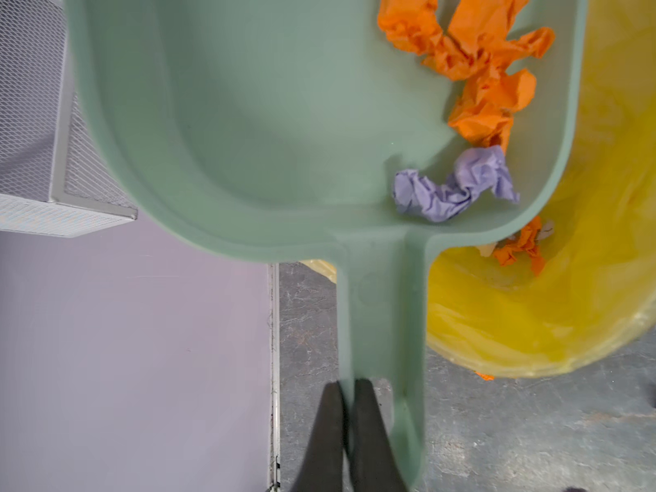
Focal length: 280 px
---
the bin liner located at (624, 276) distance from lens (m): 0.102
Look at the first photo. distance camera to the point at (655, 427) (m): 0.248
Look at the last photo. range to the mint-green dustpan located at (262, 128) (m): 0.102
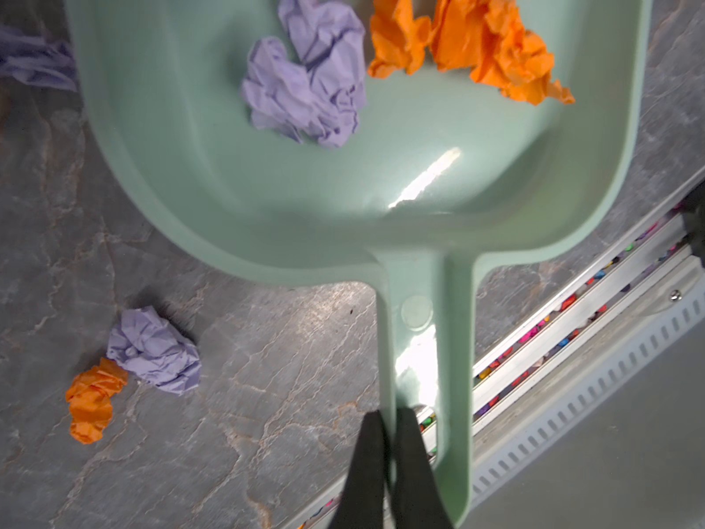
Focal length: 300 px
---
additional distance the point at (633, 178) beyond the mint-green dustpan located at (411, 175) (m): 0.067
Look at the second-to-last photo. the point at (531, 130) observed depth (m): 0.104
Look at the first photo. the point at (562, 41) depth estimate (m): 0.095
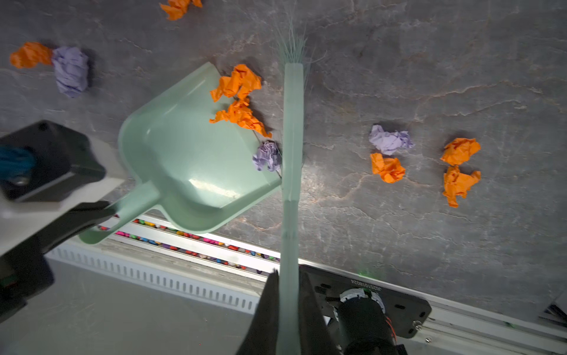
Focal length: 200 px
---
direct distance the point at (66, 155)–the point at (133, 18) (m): 0.174
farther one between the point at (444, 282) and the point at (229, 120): point at (444, 282)
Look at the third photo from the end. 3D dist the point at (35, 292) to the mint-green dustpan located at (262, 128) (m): 0.392
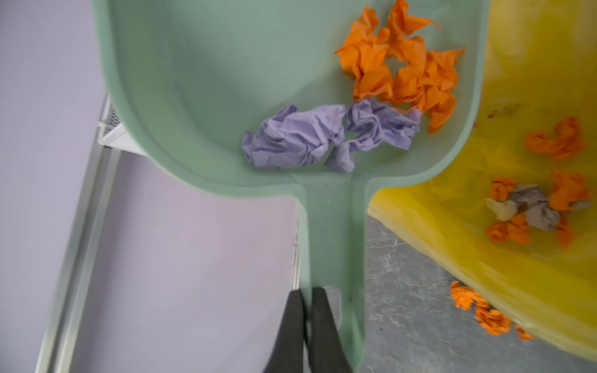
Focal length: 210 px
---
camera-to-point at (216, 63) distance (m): 0.095
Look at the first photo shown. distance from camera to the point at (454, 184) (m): 0.113
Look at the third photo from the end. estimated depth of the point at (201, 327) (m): 0.175
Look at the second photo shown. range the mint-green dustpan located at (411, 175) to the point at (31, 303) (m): 0.189
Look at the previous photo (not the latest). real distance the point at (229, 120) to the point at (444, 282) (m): 0.346
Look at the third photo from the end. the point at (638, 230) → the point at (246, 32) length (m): 0.261
